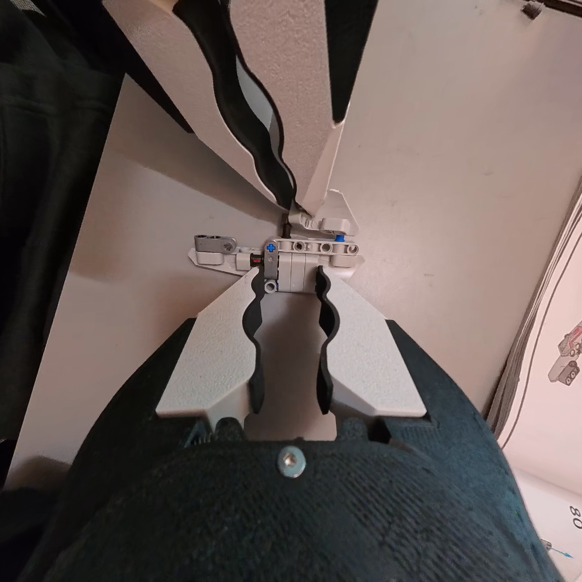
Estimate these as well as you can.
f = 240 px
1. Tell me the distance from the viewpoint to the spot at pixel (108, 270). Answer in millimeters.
158 millimeters
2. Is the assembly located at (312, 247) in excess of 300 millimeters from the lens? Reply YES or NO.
NO
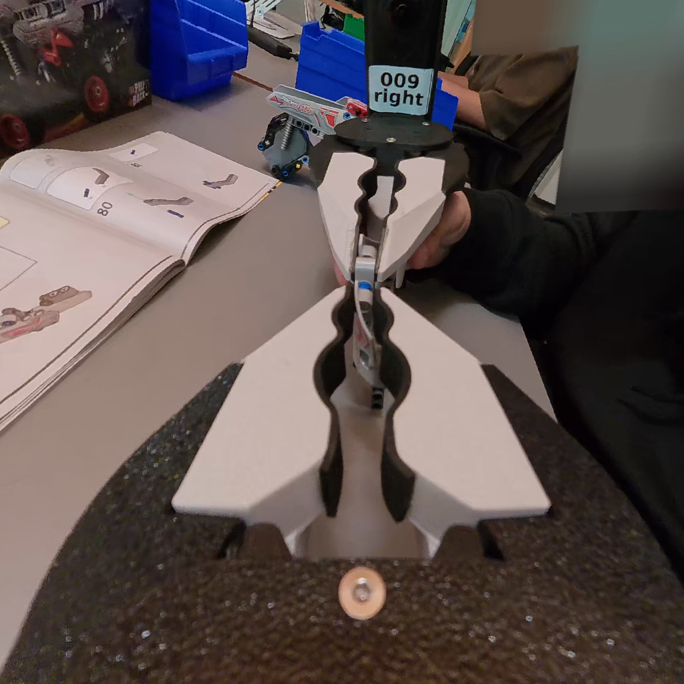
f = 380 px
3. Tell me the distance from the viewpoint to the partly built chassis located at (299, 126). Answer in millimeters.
370 millimeters
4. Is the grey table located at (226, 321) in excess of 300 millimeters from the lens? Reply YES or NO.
NO
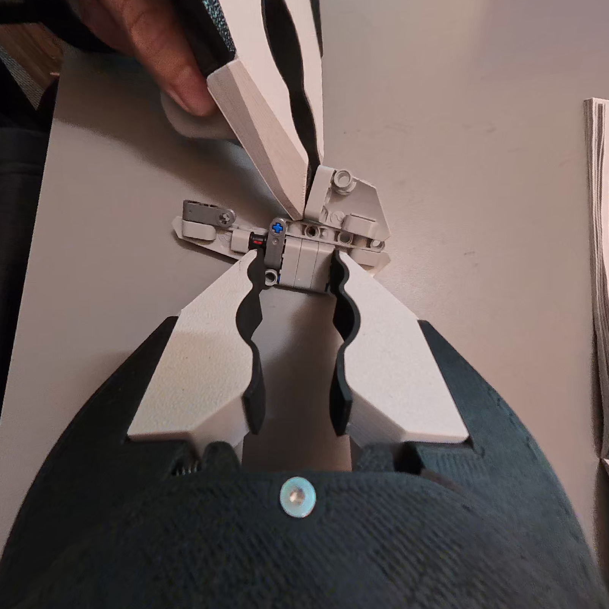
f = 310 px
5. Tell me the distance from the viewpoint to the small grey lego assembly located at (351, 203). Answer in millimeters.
138 millimeters
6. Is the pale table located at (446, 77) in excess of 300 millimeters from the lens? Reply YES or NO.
NO
